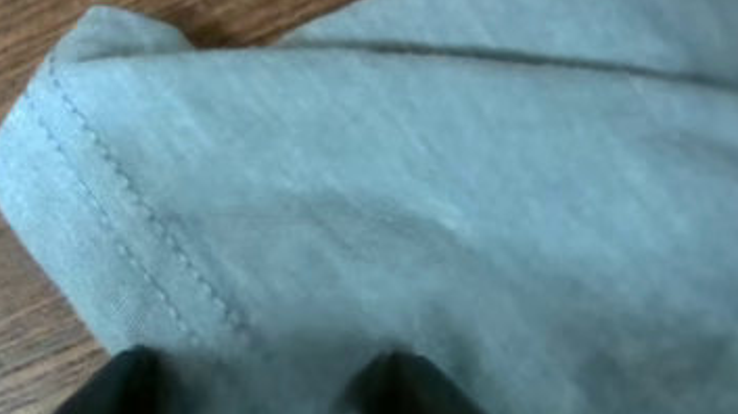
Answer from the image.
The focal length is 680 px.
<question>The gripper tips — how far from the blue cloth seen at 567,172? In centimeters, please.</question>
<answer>5.3 centimeters.</answer>
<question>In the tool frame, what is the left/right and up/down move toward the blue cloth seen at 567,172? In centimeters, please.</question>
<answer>4.4 centimeters to the right / 2.5 centimeters up.</answer>
